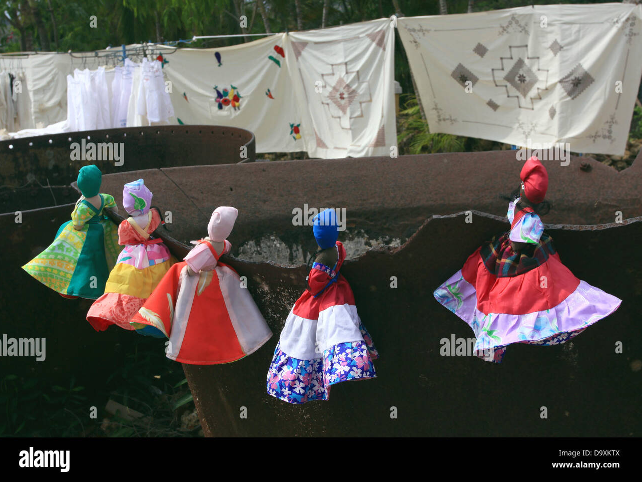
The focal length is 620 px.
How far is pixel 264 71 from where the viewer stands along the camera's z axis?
7.16 metres

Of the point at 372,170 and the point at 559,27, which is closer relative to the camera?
the point at 372,170

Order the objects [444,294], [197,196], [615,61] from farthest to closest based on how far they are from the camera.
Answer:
[615,61], [197,196], [444,294]

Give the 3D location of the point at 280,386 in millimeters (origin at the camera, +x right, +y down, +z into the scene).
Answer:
(-121, 433, 1854)

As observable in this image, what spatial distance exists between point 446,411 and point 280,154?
7.29 meters

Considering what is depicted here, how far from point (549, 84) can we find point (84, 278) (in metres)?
4.19

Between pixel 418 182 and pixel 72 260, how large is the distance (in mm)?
2020

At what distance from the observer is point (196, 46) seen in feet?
34.5

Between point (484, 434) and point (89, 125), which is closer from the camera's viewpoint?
point (484, 434)

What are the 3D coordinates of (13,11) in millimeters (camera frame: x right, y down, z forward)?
(-7073, -5270, 14277)

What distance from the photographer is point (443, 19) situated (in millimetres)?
5515

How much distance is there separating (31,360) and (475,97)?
426 centimetres

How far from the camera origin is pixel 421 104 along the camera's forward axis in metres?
6.02

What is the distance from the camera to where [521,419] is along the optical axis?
1981 mm

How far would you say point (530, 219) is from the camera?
176cm

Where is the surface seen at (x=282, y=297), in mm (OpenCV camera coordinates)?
(-123, 182, 2004)

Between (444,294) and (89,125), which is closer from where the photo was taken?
(444,294)

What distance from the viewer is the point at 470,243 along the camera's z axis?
1850mm

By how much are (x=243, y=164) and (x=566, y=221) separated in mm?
1864

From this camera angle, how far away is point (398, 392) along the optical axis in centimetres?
200

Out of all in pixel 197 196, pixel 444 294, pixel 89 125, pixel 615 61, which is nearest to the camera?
pixel 444 294

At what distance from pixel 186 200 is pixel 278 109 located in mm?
4028

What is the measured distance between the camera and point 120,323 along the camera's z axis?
2.14 m
